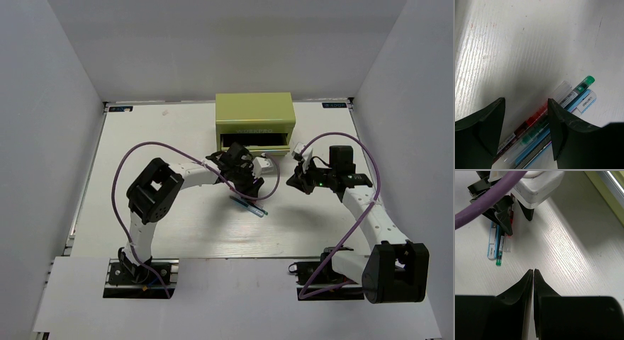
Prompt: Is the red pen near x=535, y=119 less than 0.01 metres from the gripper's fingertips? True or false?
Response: false

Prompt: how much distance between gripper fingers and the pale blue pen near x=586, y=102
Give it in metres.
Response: 0.075 metres

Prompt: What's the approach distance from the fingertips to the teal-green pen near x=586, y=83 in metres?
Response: 0.028 metres

